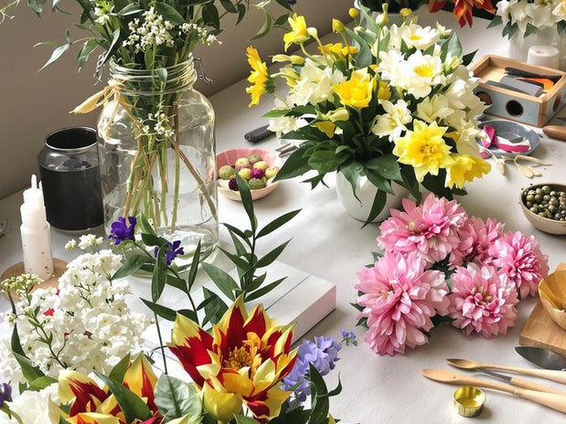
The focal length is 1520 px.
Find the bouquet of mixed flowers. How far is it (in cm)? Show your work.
Location: (377, 105)
Edges: (250, 68), (479, 135)
Apparent size = sqrt((479 - 250)^2 + (135 - 68)^2) = 239 px
Physical size ≈ 30.0 cm
Depth = focal length * physical size / apparent size = 1520 * 30.0 / 239 = 190.8 cm
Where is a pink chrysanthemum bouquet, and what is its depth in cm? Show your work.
Location: (444, 275)
Edges: (355, 302), (540, 250)
Apparent size = sqrt((540 - 355)^2 + (302 - 250)^2) = 192 px
Physical size ≈ 23.1 cm
Depth = focal length * physical size / apparent size = 1520 * 23.1 / 192 = 182.9 cm
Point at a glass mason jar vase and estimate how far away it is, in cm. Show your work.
Location: (160, 154)
Edges: (142, 69), (183, 260)
Apparent size = sqrt((183 - 142)^2 + (260 - 69)^2) = 195 px
Physical size ≈ 22.9 cm
Depth = focal length * physical size / apparent size = 1520 * 22.9 / 195 = 178.5 cm
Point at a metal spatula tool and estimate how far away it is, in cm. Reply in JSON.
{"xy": [562, 364], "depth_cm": 177.5}
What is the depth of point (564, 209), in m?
2.04
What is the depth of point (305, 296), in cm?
181.0
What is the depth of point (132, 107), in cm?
173.2
